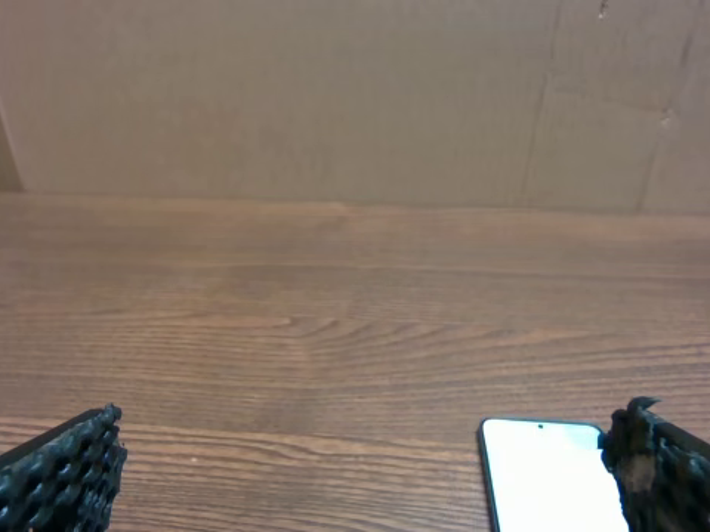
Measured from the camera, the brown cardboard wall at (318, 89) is 56 cm away.
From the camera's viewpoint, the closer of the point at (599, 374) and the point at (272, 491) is the point at (272, 491).
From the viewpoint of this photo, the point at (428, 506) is 26 cm away.
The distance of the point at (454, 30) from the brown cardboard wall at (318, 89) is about 16 cm.
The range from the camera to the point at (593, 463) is 28 cm.
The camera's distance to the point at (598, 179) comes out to 59 cm.
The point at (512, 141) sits 58 cm from the camera.
